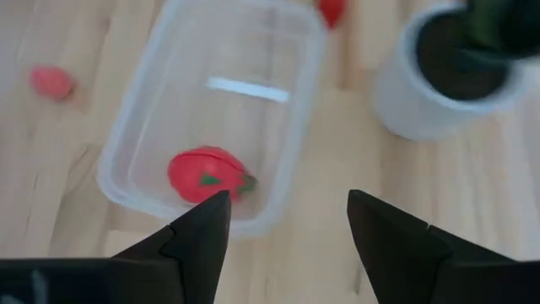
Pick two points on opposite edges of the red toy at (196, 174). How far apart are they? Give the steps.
Real size ≈ 6.4 cm
Edge pixels: (169, 177), (246, 171)
Size in the image = √((246 − 169)² + (177 − 171)²) = 77 px
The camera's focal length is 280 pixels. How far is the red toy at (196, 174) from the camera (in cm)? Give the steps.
Depth = focal length × real size ÷ size in the image = 280 × 6.4 ÷ 77 = 23.3 cm
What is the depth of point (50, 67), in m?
0.291
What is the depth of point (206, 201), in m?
0.092
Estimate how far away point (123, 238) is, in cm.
24.6
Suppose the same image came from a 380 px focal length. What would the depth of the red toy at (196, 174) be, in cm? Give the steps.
Depth = focal length × real size ÷ size in the image = 380 × 6.4 ÷ 77 = 31.6 cm
